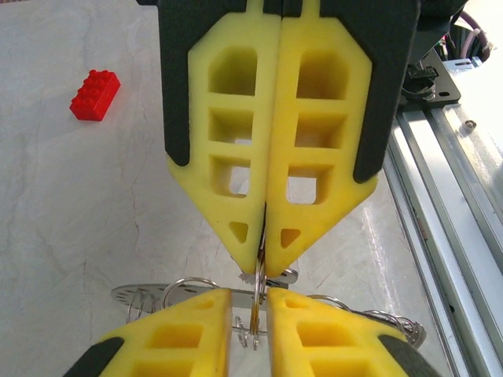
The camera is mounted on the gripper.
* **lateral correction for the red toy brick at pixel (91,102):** left
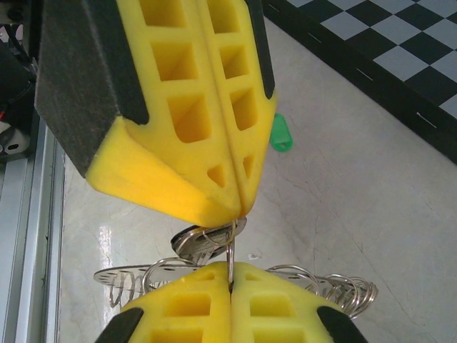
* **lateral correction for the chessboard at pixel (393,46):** right
